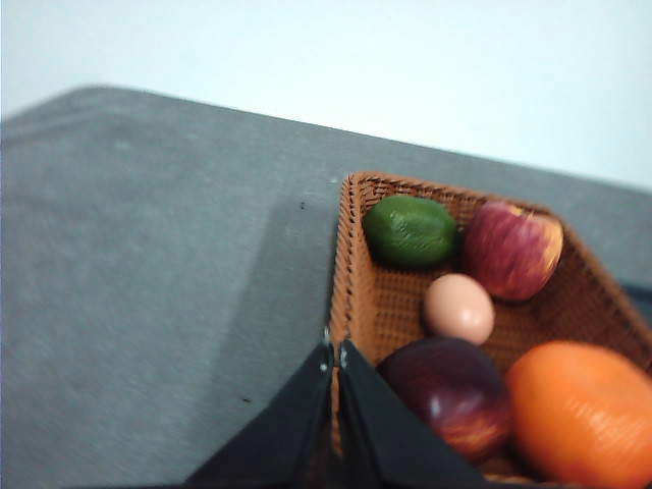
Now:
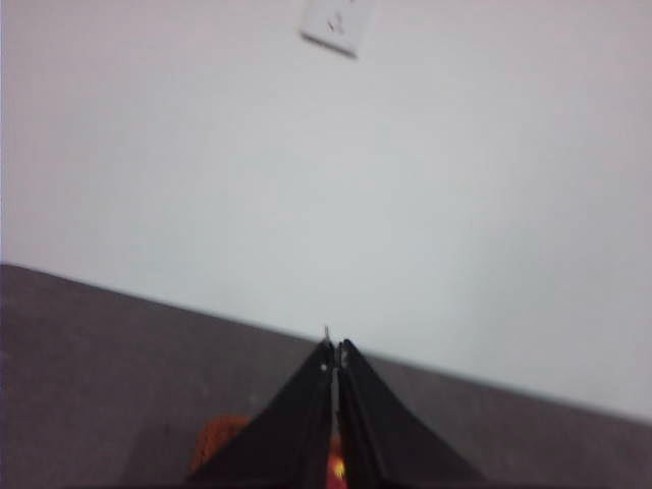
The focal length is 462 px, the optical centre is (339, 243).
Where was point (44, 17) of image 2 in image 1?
out of view
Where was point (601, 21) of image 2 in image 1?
out of view
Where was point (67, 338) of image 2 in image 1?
[185, 138]
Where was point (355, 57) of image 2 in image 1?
out of view
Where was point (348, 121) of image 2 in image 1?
out of view
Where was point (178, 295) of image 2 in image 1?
[288, 112]
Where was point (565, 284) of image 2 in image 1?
out of view
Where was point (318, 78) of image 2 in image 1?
out of view
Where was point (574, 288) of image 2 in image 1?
out of view
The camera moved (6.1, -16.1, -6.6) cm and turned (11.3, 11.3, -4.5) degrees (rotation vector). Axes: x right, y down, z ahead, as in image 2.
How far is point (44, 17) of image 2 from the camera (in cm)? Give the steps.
In image 1: out of view, so can't triangulate
Depth by eye: about 62.8 cm
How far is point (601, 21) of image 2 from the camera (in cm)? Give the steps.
In image 1: out of view, so can't triangulate
Depth by eye: about 75.2 cm
